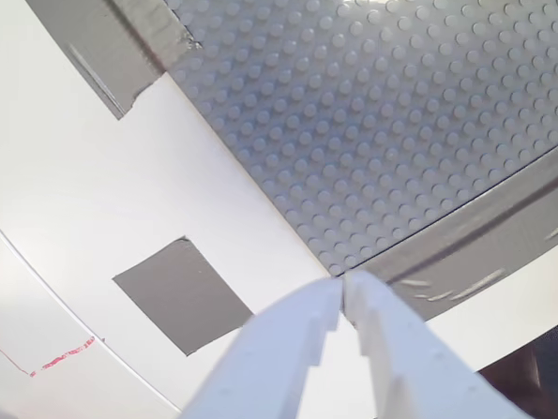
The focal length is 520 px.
What's the depth of the spot at pixel [74, 129] in this frame, in mm? Leave out the unit.
=> 205
Need depth of the spot at pixel [383, 201] from the camera. Measure in mm. Leave out the unit.
=> 208
So how far is the spot at pixel [204, 147] from the spot at pixel [383, 201], in mm? Leave out the unit.
=> 76
Please give distance of the spot at pixel [169, 86] from the spot at pixel [70, 211]. Measure in mm. Leave out the unit.
=> 82
The spot at pixel [169, 86] and the spot at pixel [157, 223]: which one is nearer to the camera?
=> spot at pixel [169, 86]
distance from camera to the spot at pixel [70, 211], in mm? Leave out the unit.
=> 226
